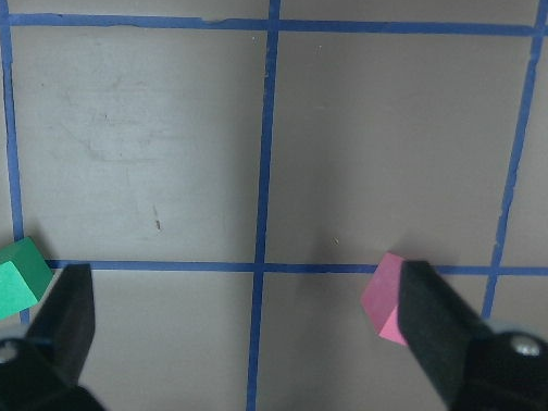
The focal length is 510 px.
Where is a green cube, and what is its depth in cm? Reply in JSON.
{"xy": [9, 278], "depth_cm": 45.8}
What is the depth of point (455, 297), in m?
0.120
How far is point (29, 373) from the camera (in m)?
0.093
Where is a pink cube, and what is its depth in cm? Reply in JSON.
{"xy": [386, 297], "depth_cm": 48.3}
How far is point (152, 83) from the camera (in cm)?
46.6
